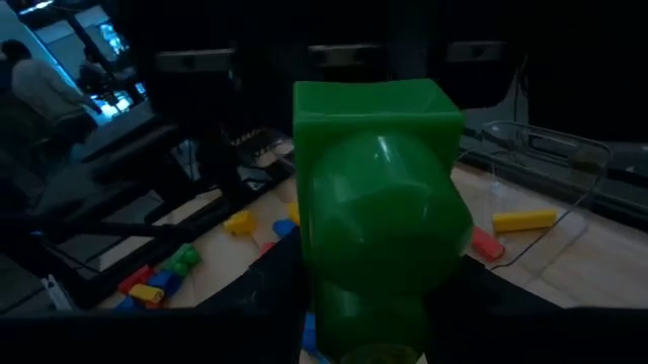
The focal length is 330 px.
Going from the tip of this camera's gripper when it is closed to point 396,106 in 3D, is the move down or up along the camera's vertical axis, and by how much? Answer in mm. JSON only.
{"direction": "up", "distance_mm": 35}

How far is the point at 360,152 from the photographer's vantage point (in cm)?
6.7

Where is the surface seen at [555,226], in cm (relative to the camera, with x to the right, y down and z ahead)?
(30.7, 5.8, 43.7)

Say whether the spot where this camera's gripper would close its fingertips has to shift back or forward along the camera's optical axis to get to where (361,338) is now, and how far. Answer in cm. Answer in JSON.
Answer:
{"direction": "back", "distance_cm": 3.3}

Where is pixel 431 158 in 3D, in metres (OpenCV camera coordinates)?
(0.022, -0.005, 0.067)

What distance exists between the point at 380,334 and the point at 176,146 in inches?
40.30

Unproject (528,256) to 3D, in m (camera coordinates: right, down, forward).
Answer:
(0.260, 0.094, 0.420)

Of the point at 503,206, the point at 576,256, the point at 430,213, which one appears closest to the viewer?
the point at 430,213

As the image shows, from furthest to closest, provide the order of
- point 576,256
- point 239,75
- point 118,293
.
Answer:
1. point 118,293
2. point 576,256
3. point 239,75

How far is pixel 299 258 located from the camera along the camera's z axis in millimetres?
82

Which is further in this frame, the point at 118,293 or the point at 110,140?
the point at 110,140

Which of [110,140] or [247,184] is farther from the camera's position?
[110,140]

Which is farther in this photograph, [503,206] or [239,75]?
[503,206]

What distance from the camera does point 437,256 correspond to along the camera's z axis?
63 millimetres

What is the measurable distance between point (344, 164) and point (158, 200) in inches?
43.15

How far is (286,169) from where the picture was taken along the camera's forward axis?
31.34 inches

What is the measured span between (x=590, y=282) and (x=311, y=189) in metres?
0.438

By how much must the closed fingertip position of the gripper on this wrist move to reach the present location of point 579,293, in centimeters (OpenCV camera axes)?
(27.3, 10.5, 25.5)

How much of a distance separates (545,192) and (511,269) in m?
0.144

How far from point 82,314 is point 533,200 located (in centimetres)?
55.7

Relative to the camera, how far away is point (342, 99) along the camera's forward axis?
2.98 inches

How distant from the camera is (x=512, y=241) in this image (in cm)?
44.4

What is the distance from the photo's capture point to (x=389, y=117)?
7.0cm

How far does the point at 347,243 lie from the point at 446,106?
0.037 meters

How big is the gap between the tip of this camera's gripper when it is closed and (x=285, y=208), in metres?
0.593

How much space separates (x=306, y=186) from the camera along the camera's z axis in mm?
76

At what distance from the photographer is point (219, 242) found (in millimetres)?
685
